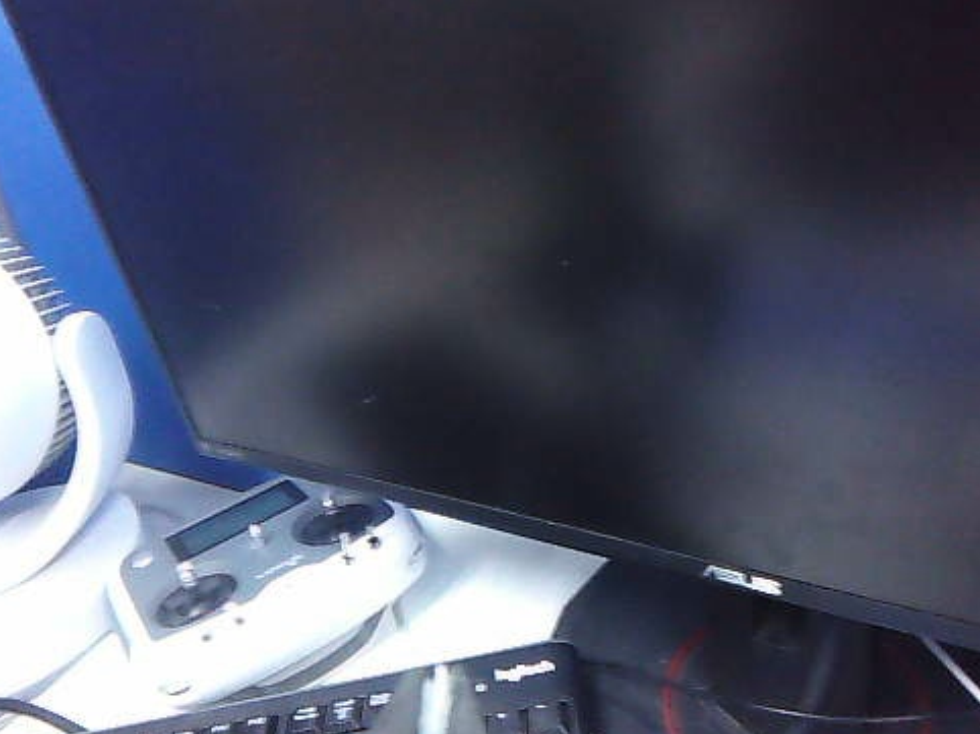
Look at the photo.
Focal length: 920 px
- Tell me whether the jaws would still fall short of the big dark monitor once pushed 50 centimeters along their axis.
- nope
- Is the target, the big dark monitor, left or right of where the fingers are? Tell me briefly.
- The big dark monitor? right.
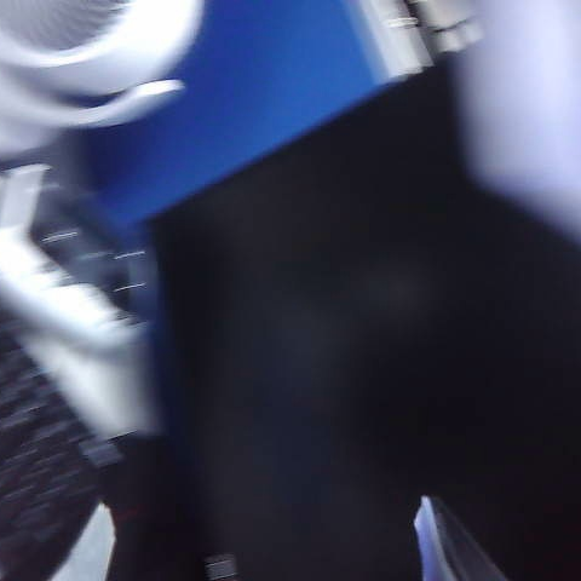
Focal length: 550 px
- Tell me whether the jaws would still fall short of the keyboard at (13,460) once pushed 10 centimeters along their axis.
- yep
- Is the target, the keyboard, left or right of where the fingers are? Tell me briefly.
- The keyboard? left.
